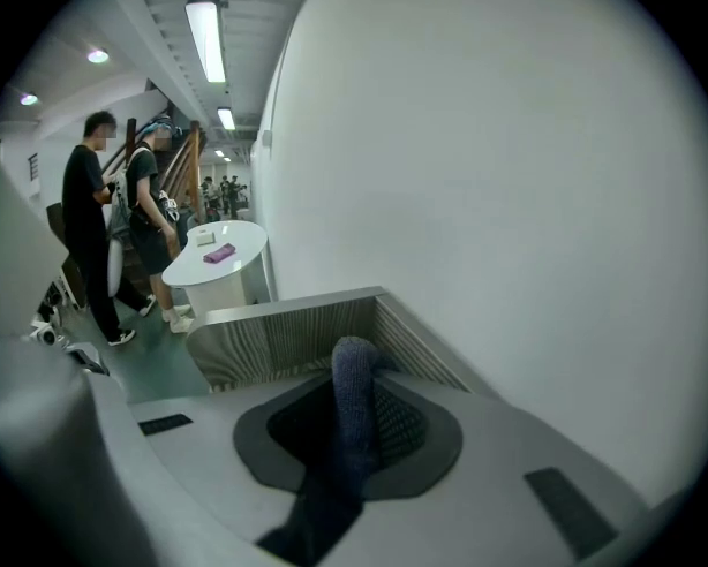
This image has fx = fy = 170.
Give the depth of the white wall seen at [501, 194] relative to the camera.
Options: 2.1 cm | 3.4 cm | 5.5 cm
5.5 cm
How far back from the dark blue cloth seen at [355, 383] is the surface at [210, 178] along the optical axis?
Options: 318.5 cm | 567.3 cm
318.5 cm
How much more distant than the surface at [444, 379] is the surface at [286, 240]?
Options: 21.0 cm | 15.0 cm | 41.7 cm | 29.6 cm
41.7 cm
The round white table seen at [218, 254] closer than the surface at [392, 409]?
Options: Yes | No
No
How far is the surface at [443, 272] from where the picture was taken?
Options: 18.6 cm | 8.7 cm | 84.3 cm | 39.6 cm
8.7 cm
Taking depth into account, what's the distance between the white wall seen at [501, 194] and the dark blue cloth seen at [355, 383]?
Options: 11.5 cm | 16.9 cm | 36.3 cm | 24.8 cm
11.5 cm
